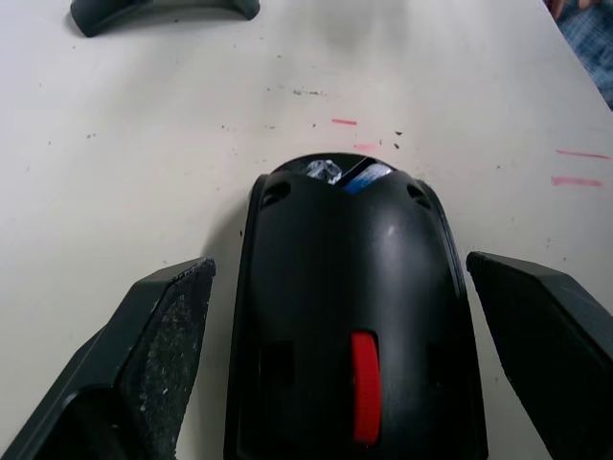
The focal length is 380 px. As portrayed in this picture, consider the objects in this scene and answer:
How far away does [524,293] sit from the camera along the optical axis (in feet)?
0.254

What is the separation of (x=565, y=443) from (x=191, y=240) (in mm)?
117

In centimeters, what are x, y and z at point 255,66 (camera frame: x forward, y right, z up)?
(21.1, -3.1, 9.3)

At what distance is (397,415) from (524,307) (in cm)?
3.5

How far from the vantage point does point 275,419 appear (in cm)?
7.8

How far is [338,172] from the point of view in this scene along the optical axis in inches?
4.84

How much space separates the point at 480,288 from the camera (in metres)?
0.102

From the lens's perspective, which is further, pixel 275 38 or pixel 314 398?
pixel 275 38

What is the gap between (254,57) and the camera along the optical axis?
8.56 inches

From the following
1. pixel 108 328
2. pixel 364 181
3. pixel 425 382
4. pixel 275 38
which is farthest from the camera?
pixel 275 38

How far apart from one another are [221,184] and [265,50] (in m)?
0.115

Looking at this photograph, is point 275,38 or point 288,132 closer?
point 288,132

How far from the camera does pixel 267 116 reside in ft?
0.598

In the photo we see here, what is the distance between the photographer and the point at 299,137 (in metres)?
0.173

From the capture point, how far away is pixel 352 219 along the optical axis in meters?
0.106

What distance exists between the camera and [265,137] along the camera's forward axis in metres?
0.172

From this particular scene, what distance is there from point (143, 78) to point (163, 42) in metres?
0.041

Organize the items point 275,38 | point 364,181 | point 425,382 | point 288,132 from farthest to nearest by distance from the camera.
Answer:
1. point 275,38
2. point 288,132
3. point 364,181
4. point 425,382

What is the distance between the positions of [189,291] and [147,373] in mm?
25

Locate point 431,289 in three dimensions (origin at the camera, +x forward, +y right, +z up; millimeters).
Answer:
(97, 31, -15)

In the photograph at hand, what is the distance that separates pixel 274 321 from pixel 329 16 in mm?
240

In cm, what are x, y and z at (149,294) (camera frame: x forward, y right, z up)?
(6.9, -3.0, -1.2)

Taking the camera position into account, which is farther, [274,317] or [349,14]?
[349,14]
